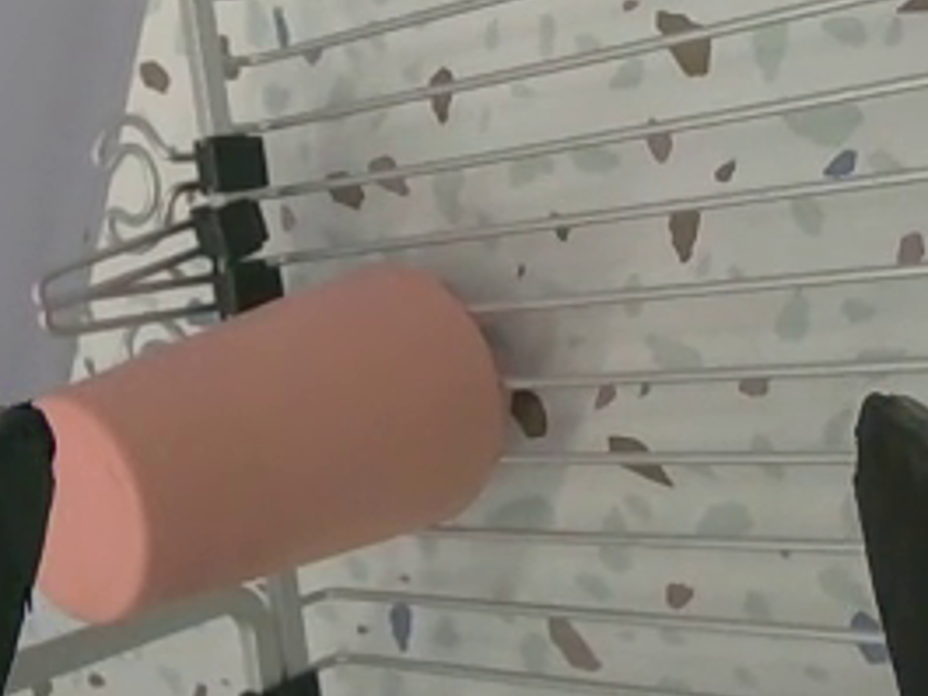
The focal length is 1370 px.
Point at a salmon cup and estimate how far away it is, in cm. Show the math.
Position in the image: (281, 435)
Edge pixels: (221, 327), (294, 565)
Size in the image = √((294 - 221)² + (565 - 327)²) = 249 px
True size ≈ 6.8 cm
Depth = focal length · true size / size in the image = 1370 · 6.8 / 249 = 37.4 cm
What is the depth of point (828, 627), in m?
0.412
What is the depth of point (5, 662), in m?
0.134
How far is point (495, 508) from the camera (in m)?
0.486
